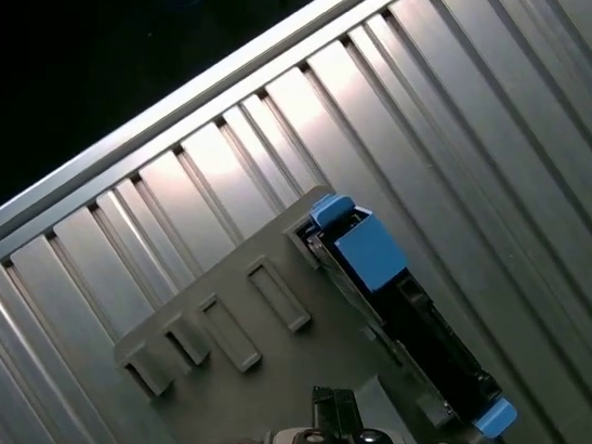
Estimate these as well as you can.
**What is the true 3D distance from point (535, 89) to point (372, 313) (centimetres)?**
The distance is about 26.1 centimetres.

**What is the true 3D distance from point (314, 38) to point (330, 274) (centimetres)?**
The distance is about 18.5 centimetres.

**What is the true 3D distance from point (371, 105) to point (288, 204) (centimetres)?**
The distance is about 10.2 centimetres.

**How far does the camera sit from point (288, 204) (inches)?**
Around 13.1 inches.

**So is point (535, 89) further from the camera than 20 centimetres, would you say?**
yes

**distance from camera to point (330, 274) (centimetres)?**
Somewhere near 31.7 centimetres.

